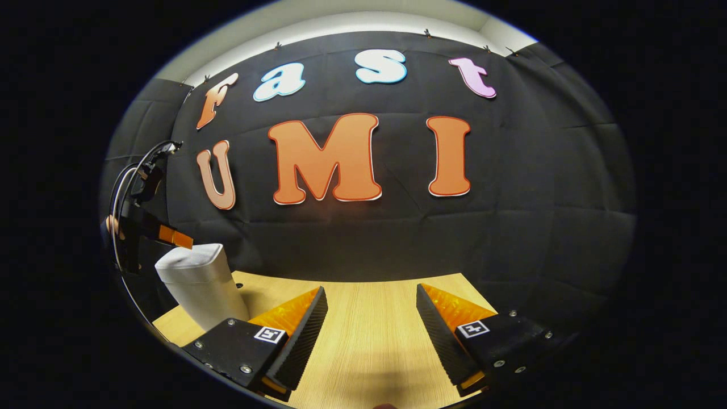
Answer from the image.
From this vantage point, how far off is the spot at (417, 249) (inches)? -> Looks like 24.0 inches.
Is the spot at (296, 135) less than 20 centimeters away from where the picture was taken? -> no
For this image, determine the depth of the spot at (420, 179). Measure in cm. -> I'd say 53.7 centimeters.
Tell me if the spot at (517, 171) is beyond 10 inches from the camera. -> yes
